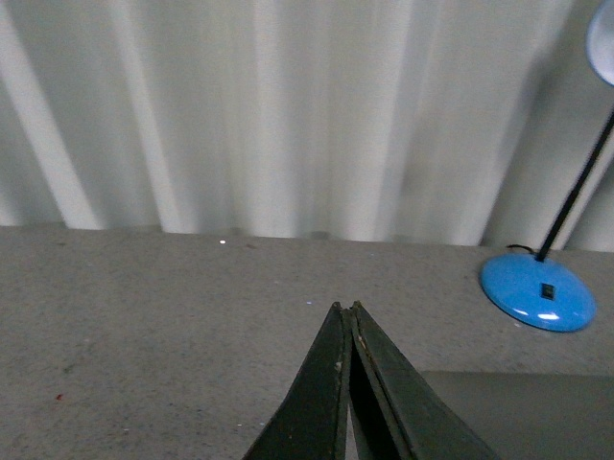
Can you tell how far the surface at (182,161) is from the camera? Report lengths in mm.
520 mm
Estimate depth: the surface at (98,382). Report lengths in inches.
14.7 in
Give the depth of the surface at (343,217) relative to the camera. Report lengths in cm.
57.4 cm
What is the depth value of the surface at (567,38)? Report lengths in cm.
42.2 cm
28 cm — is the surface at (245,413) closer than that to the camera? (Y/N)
N
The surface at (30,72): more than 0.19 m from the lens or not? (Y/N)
Y
